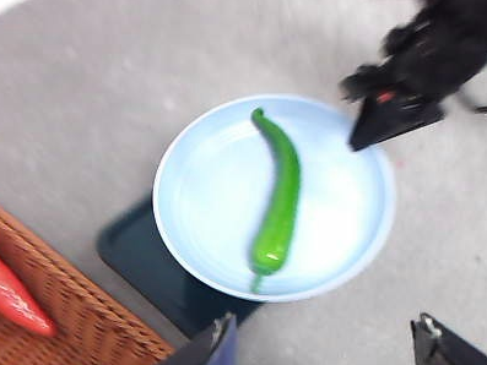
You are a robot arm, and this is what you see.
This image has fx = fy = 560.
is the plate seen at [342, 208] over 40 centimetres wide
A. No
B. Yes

A

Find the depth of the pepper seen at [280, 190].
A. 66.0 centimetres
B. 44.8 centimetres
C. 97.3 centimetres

B

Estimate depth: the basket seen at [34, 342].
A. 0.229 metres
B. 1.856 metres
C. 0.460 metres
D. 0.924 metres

C

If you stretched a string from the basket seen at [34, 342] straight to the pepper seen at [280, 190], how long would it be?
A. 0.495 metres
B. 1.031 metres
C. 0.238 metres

C

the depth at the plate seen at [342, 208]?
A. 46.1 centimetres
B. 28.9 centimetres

A

